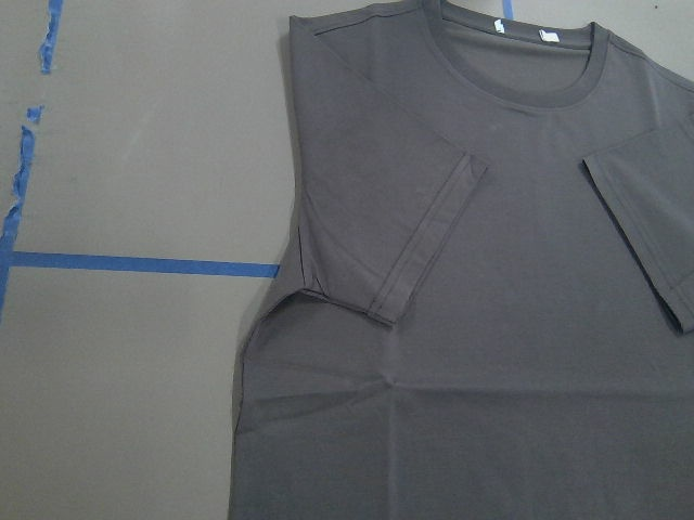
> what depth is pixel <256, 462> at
0.332 m.
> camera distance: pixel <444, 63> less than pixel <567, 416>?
No.
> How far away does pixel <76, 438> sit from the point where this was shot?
0.313 m.
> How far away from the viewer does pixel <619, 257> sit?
0.441 m.
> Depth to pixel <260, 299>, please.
0.363 m.
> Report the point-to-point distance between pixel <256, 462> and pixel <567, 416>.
0.237 m.
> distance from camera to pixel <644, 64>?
0.520 m.
